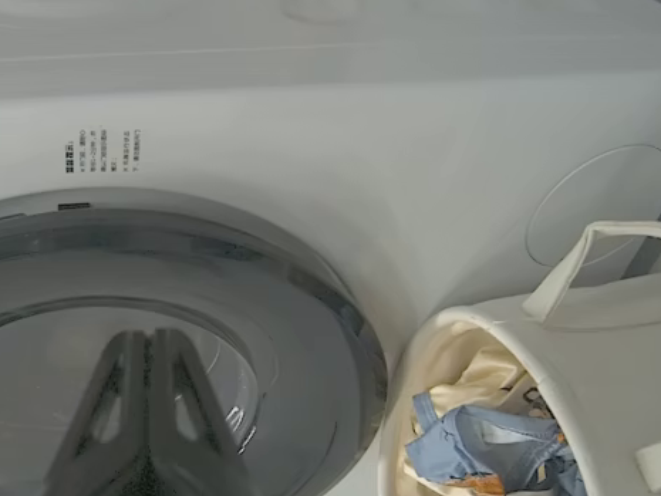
Which one is closer up, point (272, 465) or point (24, 77)? Tell me briefly.
=> Should be point (24, 77).
whether point (373, 319) is farther from the viewer than point (326, 120)
=> yes
Find the real distance, not the image one, between point (506, 452) and point (24, 77). Tell me briefly.
=> 407 mm
